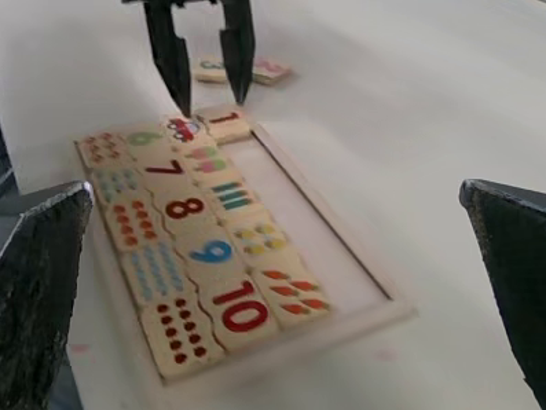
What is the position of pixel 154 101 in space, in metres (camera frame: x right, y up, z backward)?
(-0.086, 0.075, -0.378)

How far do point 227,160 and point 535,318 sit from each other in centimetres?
25.4

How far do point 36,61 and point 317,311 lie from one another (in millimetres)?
314

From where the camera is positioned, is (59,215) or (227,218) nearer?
(59,215)

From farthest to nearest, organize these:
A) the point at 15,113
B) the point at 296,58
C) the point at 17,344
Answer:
the point at 296,58, the point at 15,113, the point at 17,344

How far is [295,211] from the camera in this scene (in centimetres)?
29.9

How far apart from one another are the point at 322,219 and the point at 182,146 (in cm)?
10.1

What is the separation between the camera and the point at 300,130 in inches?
14.26

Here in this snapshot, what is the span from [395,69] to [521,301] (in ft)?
1.24

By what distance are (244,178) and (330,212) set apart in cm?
5.5

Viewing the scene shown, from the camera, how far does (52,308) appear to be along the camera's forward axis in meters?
0.08

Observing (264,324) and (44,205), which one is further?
(264,324)

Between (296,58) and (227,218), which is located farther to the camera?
(296,58)

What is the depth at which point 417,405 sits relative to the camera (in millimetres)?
223

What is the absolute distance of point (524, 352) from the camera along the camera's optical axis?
3.49 inches

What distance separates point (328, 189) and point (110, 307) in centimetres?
14.2

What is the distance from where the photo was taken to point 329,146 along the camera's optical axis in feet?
1.15

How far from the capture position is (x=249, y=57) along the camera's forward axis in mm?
352

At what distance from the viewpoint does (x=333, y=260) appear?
0.28 meters

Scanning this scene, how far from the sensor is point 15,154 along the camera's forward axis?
0.32 m

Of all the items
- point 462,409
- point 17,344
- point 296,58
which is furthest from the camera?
point 296,58

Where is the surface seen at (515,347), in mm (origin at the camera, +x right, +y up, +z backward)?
(39, -23, -92)

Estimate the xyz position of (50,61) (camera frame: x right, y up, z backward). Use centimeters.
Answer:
(-18.1, 11.7, -41.3)
